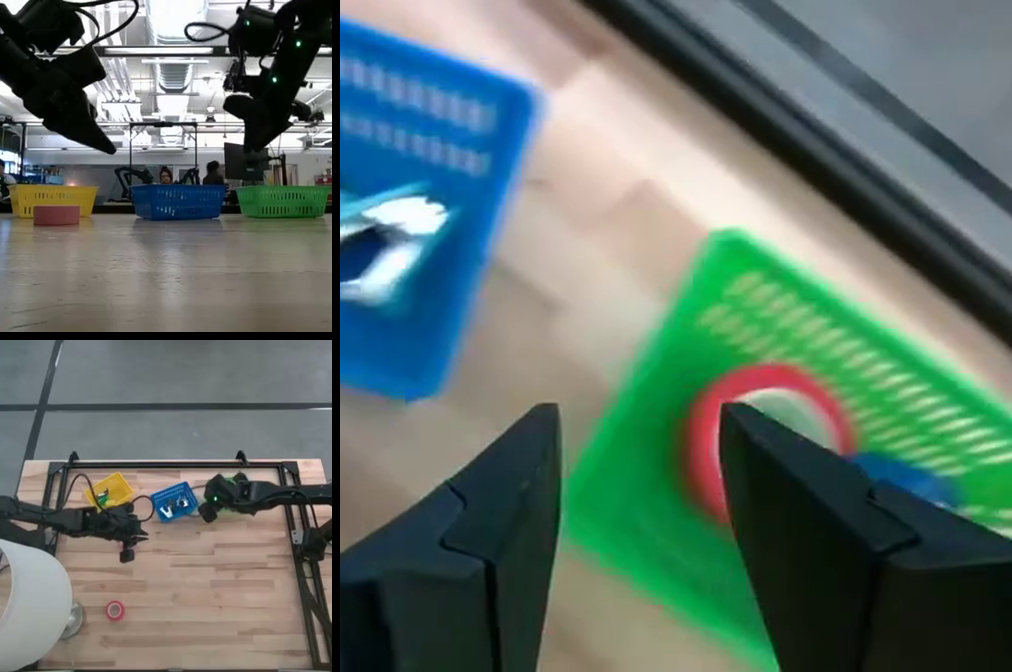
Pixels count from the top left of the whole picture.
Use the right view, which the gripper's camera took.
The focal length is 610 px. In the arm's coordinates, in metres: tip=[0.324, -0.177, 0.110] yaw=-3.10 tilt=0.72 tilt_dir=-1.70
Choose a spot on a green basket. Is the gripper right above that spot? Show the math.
Green basket: at (846, 394)
Spot straight below the gripper: (576, 495)
Gap right in the image ≈ 0.102 m
Gap up in the image ≈ 0.038 m
Image right, in the arm's axes = (cos(yaw), sin(yaw)) = (cos(-3.10), sin(-3.10)) = (-0.999, -0.042)
Image up, in the arm's axes = (-sin(yaw), cos(yaw)) = (0.042, -0.999)
Move = gap right · image right + gap up · image up = 0.102 · (-0.999, -0.042) + 0.038 · (0.042, -0.999) = (-0.100, -0.042) m
New position = tip + move = (0.324, -0.177) + (-0.100, -0.042) = (0.224, -0.219) m
Distance to move = √((-0.100)² + (-0.042)²) = 0.108 m
Lined up (within 0.02 m)? 0.108 ≥ 0.02, so no
